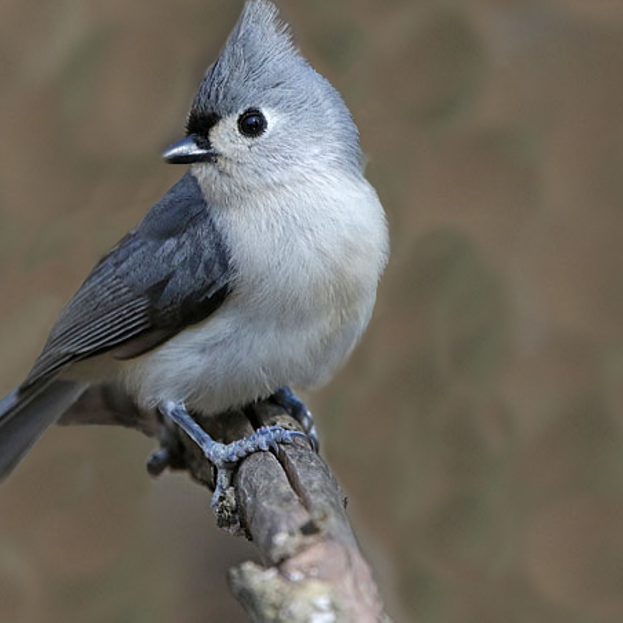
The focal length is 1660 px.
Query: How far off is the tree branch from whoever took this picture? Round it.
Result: About 13in.
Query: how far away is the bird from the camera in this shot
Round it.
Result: About 15in.
